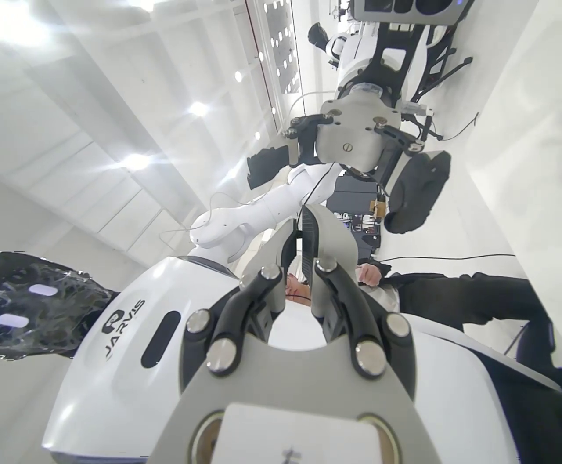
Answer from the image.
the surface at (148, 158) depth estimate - 147.7 in
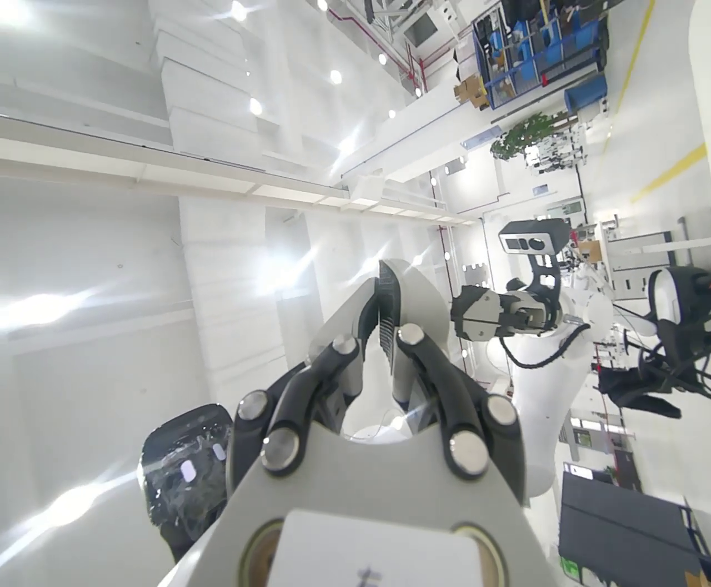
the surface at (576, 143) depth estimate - 201.1 in
